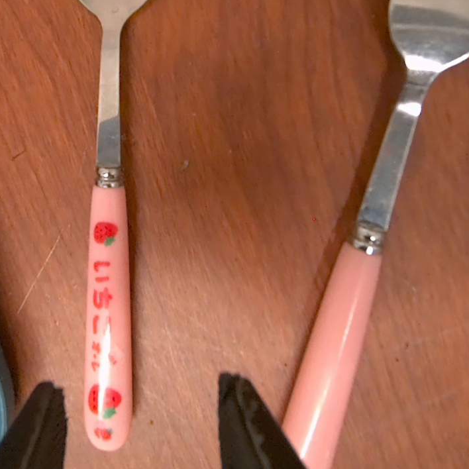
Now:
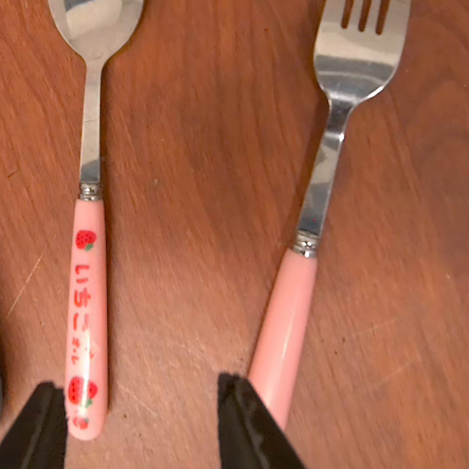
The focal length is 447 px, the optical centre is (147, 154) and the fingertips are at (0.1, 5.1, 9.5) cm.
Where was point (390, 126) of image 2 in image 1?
out of view
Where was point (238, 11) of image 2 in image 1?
out of view
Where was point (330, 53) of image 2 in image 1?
[417, 5]
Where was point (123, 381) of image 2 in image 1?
[149, 386]
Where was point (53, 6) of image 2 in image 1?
out of view
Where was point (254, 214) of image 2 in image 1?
[304, 202]
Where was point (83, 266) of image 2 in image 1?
[103, 263]
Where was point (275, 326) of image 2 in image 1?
[327, 330]
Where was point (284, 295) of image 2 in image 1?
[339, 296]
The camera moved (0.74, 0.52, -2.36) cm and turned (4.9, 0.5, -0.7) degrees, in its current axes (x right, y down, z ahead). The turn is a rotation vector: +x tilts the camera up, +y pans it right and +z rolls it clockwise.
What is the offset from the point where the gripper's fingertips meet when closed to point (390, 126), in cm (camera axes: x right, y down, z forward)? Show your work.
Same point in image 1: out of view, so can't triangulate
Depth by eye ≈ 13.8 cm
Right of the camera = (x - centre x) × depth / focal length = (390 - 147) × 13.8 / 447 = 7.5 cm
Down from the camera = (y - centre y) × depth / focal length = (126 - 154) × 13.8 / 447 = -0.9 cm
From the fingertips = (right, down, depth) - fingertips = (7.5, -0.9, 13.8) - (0.1, 5.1, 9.5) = (7.4, -6.0, 4.3) cm
Between the fingers? no
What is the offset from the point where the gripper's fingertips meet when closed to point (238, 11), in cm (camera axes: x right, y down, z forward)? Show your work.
Same point in image 1: out of view, so can't triangulate
Depth by eye ≈ 14.7 cm
Right of the camera ≈ 3.0 cm
Down from the camera ≈ -4.4 cm
From the fingertips = (right, down, depth) - fingertips = (3.0, -4.4, 14.7) - (0.1, 5.1, 9.5) = (2.9, -9.5, 5.2) cm
Between the fingers? no
